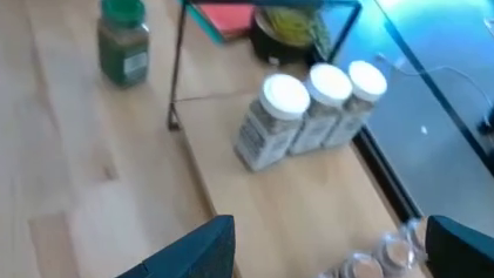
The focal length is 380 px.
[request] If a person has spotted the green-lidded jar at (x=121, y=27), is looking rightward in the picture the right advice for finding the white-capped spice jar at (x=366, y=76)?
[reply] Yes
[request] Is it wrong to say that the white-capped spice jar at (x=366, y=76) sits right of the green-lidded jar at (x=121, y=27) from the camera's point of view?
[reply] No
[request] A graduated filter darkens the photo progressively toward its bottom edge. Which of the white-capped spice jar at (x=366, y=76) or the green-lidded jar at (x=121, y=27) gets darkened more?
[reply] The white-capped spice jar
